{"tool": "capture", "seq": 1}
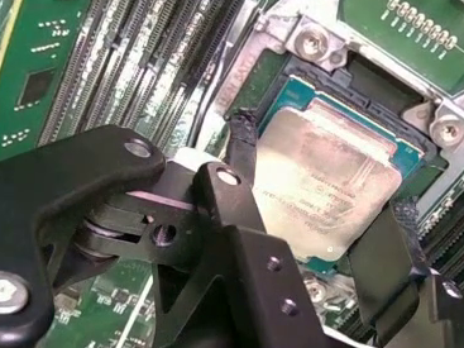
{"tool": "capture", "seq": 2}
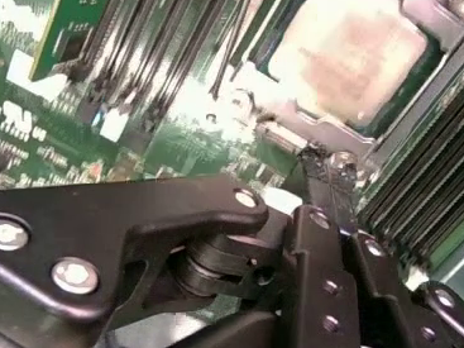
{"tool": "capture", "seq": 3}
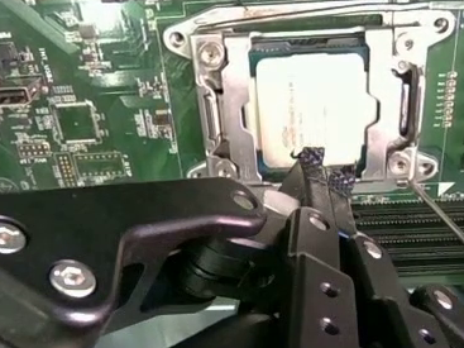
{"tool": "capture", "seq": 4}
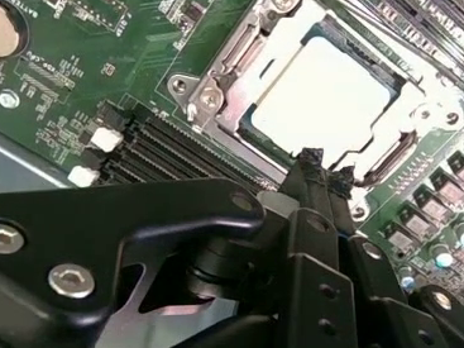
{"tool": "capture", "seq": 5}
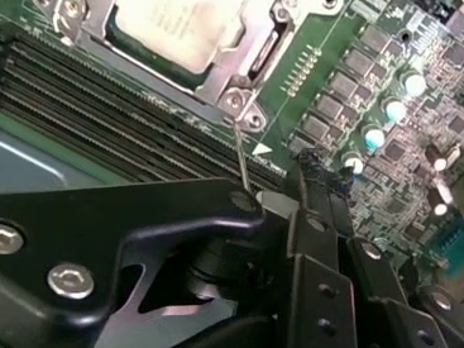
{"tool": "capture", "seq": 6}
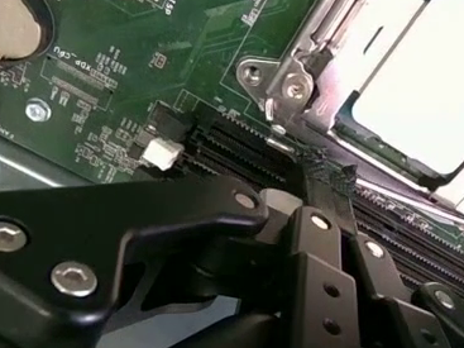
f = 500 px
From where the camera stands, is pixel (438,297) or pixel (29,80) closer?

pixel (438,297)

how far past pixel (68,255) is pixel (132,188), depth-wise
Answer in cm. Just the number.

2.3

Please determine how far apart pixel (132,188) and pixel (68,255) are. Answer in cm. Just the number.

2.5

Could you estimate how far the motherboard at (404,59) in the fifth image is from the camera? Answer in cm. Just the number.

19.7

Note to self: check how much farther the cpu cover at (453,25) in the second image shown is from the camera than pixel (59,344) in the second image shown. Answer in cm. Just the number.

9.7

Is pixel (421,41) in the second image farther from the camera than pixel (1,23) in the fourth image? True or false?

false

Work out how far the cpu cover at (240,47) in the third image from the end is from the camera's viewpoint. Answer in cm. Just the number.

18.8

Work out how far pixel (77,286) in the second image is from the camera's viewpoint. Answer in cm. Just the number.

6.9

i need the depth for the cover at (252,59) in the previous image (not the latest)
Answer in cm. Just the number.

19.9

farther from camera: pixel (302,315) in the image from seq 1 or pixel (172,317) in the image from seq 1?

pixel (172,317) in the image from seq 1

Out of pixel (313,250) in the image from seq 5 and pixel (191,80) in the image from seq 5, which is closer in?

pixel (313,250) in the image from seq 5

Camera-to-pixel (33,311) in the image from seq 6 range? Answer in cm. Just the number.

6.7

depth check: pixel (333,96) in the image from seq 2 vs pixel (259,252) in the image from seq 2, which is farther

pixel (333,96) in the image from seq 2

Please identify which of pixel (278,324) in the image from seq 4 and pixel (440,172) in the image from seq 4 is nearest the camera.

pixel (278,324) in the image from seq 4

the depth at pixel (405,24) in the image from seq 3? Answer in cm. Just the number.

17.5

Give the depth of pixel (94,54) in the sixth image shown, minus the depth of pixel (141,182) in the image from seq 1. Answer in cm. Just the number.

5.2

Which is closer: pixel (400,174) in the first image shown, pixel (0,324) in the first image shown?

pixel (0,324) in the first image shown

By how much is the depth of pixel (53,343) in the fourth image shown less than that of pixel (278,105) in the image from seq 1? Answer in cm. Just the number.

7.1

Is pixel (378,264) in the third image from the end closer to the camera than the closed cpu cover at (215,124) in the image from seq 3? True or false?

true

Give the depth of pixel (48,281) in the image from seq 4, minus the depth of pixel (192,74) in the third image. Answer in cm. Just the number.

-12.1

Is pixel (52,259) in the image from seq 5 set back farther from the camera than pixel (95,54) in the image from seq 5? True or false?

false

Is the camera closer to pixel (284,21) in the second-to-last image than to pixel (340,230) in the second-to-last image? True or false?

false

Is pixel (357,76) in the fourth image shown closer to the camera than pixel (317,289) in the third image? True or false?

false

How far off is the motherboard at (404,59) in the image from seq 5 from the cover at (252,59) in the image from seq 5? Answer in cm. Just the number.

6.0

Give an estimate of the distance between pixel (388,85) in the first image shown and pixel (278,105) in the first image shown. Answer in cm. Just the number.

3.2

